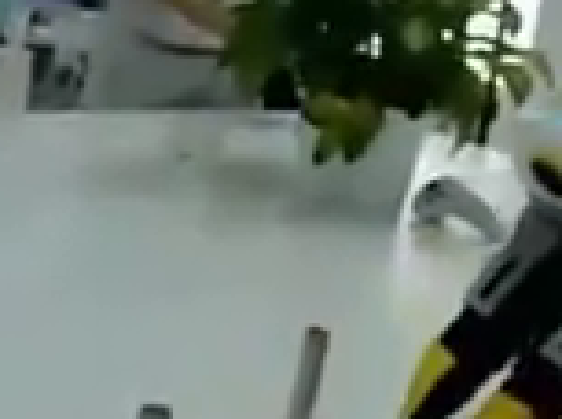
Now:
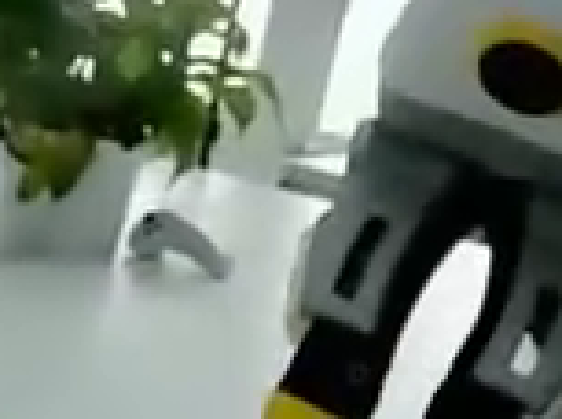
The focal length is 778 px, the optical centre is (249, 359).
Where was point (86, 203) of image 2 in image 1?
[375, 168]
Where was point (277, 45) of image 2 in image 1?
[549, 25]
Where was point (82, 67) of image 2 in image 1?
[371, 43]
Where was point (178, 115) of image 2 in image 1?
[458, 91]
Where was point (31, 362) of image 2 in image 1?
[326, 298]
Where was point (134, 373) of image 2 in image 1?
[417, 314]
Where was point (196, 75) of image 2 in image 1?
[474, 52]
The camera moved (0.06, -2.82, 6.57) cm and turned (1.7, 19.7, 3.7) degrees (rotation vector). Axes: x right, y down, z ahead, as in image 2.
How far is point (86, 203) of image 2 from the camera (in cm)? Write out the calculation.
Match in image 1: (375, 168)
Lens distortion: too large to triangulate
Depth by eye ≈ 78.1 cm
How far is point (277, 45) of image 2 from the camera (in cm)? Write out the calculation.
Match in image 1: (549, 25)
Lens distortion: too large to triangulate
Depth by eye ≈ 498.8 cm
